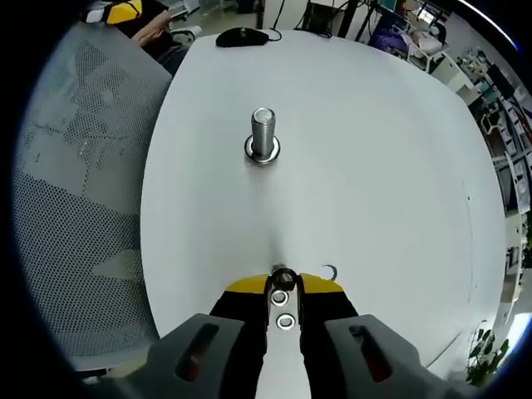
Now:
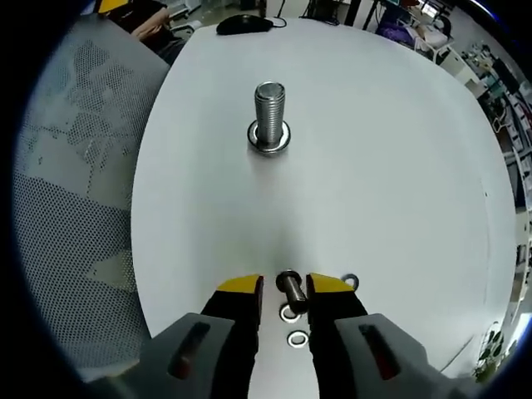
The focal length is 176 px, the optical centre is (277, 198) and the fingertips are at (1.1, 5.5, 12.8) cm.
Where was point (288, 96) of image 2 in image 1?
[278, 116]
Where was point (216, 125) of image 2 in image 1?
[216, 138]
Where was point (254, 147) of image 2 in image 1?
[250, 158]
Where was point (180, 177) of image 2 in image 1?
[185, 184]
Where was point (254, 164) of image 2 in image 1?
[249, 173]
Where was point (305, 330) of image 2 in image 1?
[293, 314]
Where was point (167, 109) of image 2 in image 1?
[171, 119]
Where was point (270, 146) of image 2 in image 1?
[263, 158]
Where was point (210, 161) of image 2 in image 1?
[211, 170]
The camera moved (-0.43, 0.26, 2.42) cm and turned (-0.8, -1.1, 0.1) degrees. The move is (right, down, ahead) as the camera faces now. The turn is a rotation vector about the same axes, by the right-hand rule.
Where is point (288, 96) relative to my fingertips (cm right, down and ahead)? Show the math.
Same point in image 1: (278, 116)
Lens distortion: too large to triangulate
Depth ≈ 17.6 cm
Right of the camera ≈ 1.2 cm
Down from the camera ≈ -11.7 cm
From the fingertips = (right, down, depth) - fingertips = (1.2, -11.7, 17.6) - (1.1, 5.5, 12.8) = (0.1, -17.2, 4.8) cm
Between the fingers? no
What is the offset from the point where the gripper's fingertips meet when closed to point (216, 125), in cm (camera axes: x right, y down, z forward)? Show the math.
Same point in image 1: (216, 138)
Lens distortion: too large to triangulate
Depth ≈ 16.2 cm
Right of the camera ≈ -6.3 cm
Down from the camera ≈ -7.5 cm
From the fingertips = (right, down, depth) - fingertips = (-6.3, -7.5, 16.2) - (1.1, 5.5, 12.8) = (-7.4, -13.0, 3.4) cm
Between the fingers? no
